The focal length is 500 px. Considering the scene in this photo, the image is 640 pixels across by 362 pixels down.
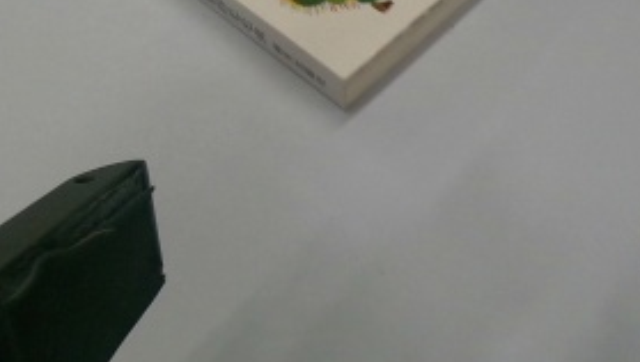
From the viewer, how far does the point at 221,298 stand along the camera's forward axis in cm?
13.9

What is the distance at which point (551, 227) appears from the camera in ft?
0.465

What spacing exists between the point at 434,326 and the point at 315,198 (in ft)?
0.166

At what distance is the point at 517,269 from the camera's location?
5.39 inches

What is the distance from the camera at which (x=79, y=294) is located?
68 mm

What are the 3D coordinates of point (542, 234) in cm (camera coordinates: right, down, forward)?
(6.6, 1.6, 14.1)

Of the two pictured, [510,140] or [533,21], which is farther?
[533,21]

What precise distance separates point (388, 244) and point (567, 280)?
0.052 metres

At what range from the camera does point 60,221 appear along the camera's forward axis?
67 mm

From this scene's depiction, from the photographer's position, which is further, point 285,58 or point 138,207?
point 285,58

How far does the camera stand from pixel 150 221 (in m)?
0.083

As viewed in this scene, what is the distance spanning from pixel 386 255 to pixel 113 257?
8.3 cm

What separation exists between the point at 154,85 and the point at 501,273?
0.126m

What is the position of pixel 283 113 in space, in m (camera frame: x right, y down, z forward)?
(-0.011, -0.022, 0.165)

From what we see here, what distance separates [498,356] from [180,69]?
13.5 centimetres

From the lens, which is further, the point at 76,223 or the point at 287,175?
the point at 287,175

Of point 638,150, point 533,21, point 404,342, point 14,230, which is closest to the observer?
point 14,230

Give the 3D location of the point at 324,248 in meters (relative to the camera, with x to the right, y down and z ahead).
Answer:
(0.002, 0.019, 0.143)

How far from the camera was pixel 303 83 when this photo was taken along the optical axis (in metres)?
0.170

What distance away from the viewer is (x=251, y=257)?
143 millimetres

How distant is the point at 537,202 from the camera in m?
0.146

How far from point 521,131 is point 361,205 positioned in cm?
5.9

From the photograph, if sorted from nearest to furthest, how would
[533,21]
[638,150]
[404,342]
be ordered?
1. [404,342]
2. [638,150]
3. [533,21]
